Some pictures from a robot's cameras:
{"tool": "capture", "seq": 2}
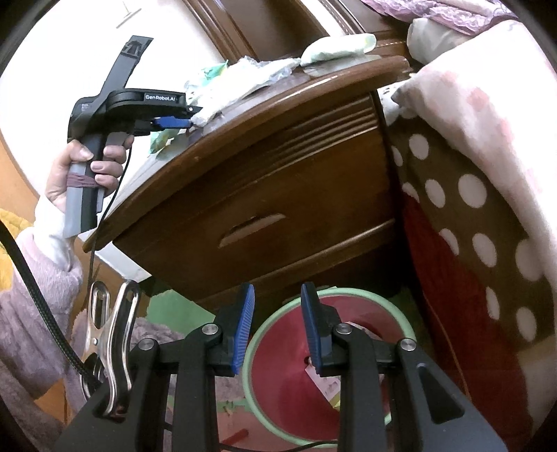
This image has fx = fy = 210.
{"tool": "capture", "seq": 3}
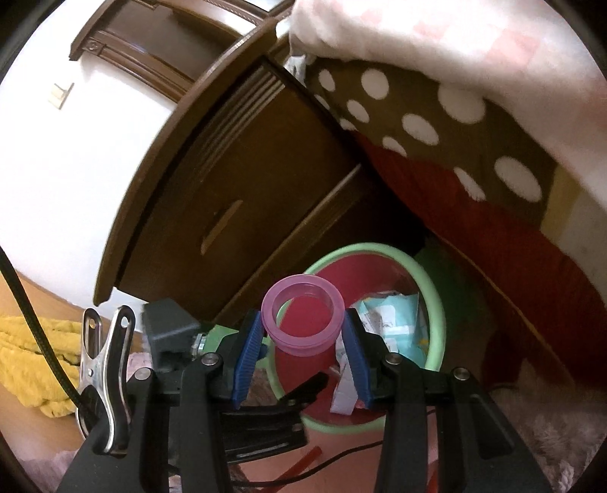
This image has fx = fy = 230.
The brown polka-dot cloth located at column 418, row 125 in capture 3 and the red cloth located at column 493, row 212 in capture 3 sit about 8.2 centimetres from each other.
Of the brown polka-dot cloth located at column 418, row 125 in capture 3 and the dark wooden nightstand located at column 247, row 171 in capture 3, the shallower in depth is the brown polka-dot cloth.
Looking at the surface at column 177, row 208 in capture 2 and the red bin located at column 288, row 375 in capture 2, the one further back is the red bin located at column 288, row 375 in capture 2.
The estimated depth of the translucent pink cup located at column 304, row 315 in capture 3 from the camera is 37.7 centimetres.
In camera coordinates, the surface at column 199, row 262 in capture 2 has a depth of 29.3 centimetres.
